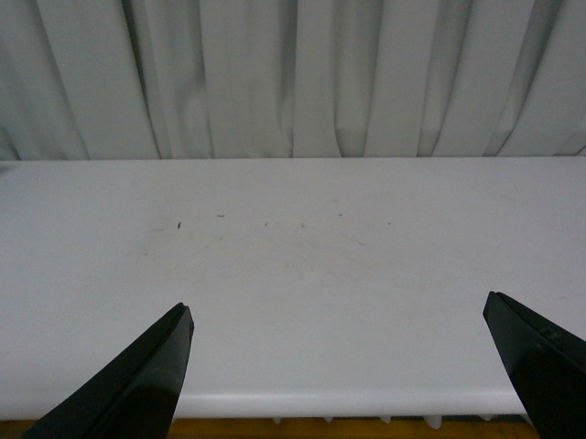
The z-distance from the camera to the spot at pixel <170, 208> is sixty centimetres.
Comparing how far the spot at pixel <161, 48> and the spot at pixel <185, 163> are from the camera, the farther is the spot at pixel <185, 163>.
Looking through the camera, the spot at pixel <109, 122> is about sixty-five centimetres away.
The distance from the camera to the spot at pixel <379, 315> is forty-one centimetres.
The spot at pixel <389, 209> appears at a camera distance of sixty centimetres.
